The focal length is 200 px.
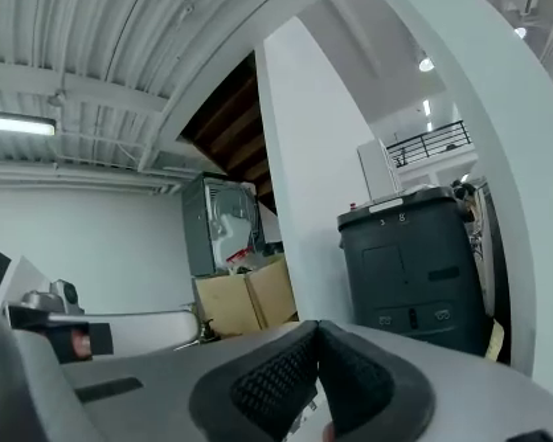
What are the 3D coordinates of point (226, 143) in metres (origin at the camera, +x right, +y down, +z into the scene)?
(-0.593, -0.887, 2.261)

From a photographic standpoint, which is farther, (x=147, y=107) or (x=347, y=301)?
(x=147, y=107)

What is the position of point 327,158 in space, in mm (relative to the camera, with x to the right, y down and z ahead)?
(355, -455, 1361)

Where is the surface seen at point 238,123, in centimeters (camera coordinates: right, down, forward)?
(-43.0, -103.4, 205.1)

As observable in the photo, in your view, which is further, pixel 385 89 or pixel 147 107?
pixel 385 89

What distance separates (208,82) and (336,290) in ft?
6.03

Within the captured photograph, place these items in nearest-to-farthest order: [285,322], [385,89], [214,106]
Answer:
[285,322], [214,106], [385,89]

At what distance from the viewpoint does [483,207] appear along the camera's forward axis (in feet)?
2.25

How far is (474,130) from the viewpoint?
36.4cm

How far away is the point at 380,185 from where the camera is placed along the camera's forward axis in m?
1.82

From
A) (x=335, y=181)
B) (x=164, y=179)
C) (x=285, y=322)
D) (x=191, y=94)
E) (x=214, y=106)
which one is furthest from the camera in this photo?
(x=164, y=179)

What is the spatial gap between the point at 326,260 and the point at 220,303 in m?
0.58

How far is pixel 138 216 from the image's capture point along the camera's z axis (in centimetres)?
303.3

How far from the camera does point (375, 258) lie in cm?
72.4

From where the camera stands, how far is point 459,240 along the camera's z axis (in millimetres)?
536

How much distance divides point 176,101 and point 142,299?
2.71 metres

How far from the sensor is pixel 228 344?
0.259 feet

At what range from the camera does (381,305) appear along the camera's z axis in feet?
2.28

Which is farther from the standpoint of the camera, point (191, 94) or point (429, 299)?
point (191, 94)

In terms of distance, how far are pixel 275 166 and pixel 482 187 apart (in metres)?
1.07

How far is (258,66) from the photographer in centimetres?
114.1

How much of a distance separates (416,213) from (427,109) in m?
5.96

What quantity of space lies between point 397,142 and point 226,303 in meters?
6.34
